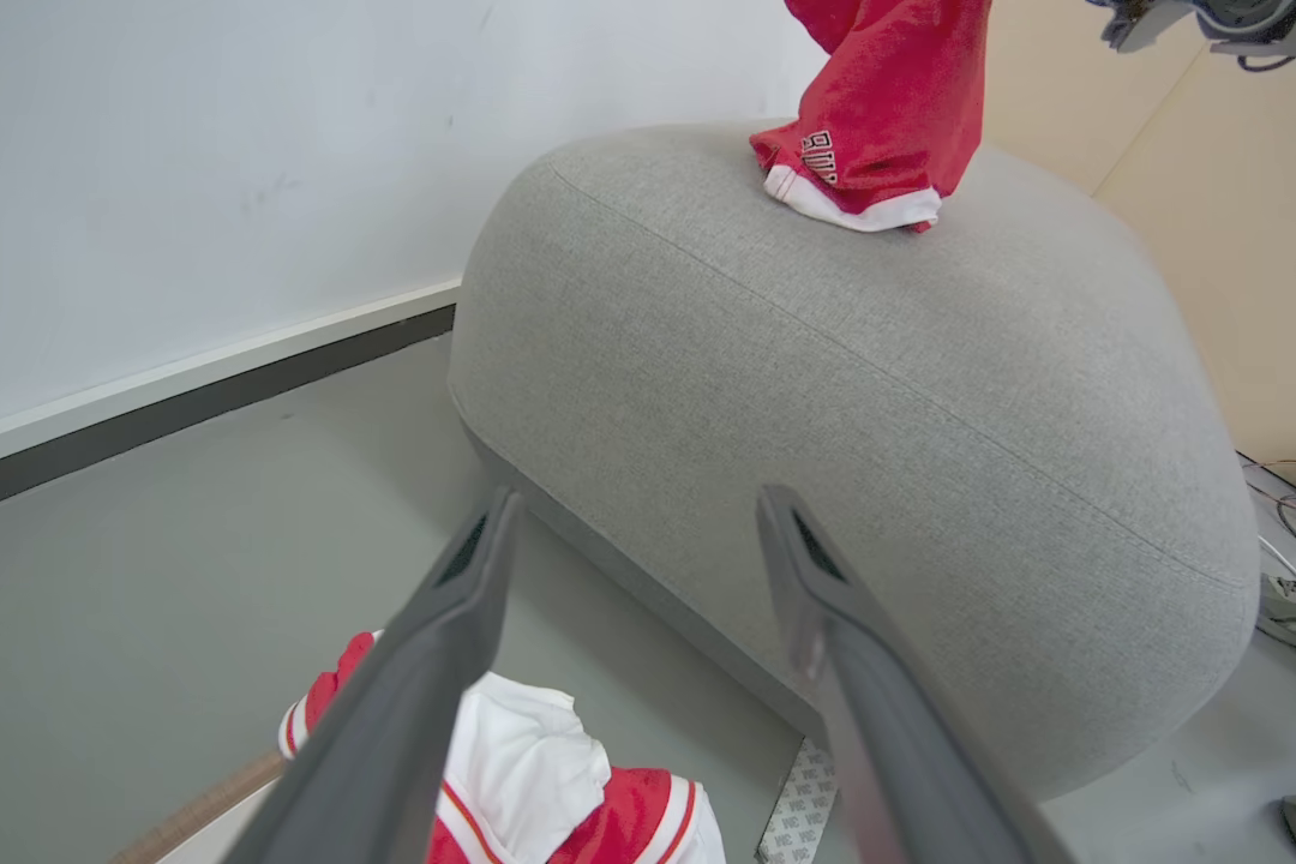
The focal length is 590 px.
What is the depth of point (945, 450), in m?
0.315
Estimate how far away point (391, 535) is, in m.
0.538
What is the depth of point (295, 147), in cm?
48.4
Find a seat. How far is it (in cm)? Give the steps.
Position in the image: (877, 395)
Edge pixels: (556, 150), (1219, 686)
Apparent size = √((1219 - 556)² + (686 - 150)²) = 853 px
True size ≈ 51.4 cm
Depth = focal length · true size / apparent size = 590 · 51.4 / 853 = 35.6 cm
